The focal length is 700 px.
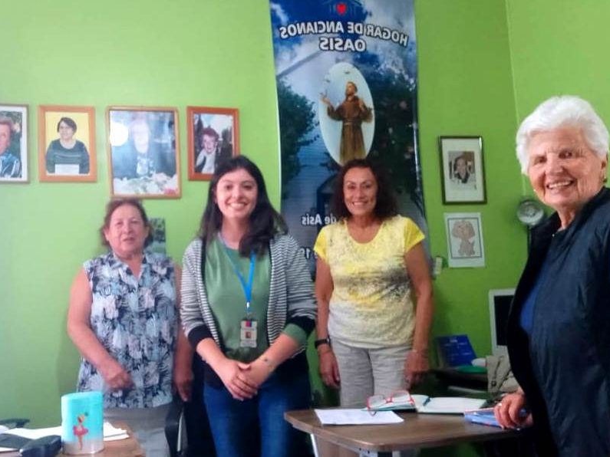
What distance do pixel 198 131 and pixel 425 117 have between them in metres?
1.20

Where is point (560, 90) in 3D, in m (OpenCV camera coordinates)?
(1.27, -0.69, 3.47)

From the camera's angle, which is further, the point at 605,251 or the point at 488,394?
the point at 488,394

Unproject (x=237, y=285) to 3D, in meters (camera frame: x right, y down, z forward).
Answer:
(-0.24, 0.21, 2.52)

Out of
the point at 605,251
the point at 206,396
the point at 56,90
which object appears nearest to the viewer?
the point at 605,251

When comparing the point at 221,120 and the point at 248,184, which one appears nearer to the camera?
the point at 248,184

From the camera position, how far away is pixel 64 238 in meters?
2.98

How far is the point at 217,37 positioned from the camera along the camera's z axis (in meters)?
3.28

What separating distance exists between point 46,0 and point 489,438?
2535mm

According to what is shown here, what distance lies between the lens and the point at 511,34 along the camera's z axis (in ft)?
12.6

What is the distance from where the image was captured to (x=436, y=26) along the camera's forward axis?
3.70m

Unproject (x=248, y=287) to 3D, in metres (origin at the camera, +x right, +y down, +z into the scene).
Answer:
(-0.20, 0.21, 2.52)

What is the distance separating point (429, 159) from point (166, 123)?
1351mm

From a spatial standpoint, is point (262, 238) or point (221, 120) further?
point (221, 120)

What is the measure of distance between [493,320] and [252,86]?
1672 millimetres

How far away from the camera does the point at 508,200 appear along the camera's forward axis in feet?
12.3

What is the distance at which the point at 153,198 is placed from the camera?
310 centimetres

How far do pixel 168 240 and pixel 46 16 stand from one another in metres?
1.10

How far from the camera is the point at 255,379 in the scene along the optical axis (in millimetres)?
2395

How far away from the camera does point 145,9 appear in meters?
3.17

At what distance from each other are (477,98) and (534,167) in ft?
6.88

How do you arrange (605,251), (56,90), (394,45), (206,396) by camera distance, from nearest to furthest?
(605,251) → (206,396) → (56,90) → (394,45)

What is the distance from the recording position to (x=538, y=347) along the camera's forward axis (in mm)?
1607
